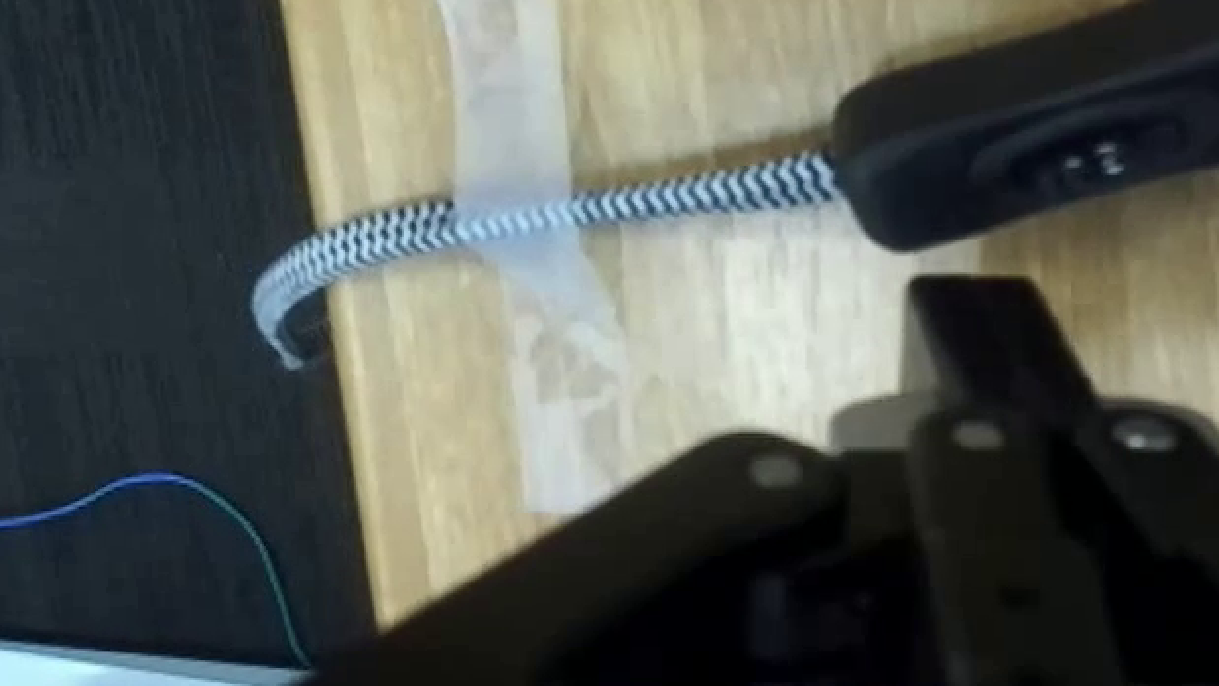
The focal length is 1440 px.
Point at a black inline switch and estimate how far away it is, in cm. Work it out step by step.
Position in the image: (1210, 77)
Edges: (1082, 21), (1127, 186)
Apparent size = √((1127 − 1082)² + (186 − 21)²) = 171 px
Actual size ≈ 1.9 cm
Distance from the camera = focal length × actual size / apparent size = 1440 × 1.9 / 171 = 16.0 cm
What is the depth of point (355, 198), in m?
0.20
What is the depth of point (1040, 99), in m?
0.15
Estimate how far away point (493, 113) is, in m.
0.19
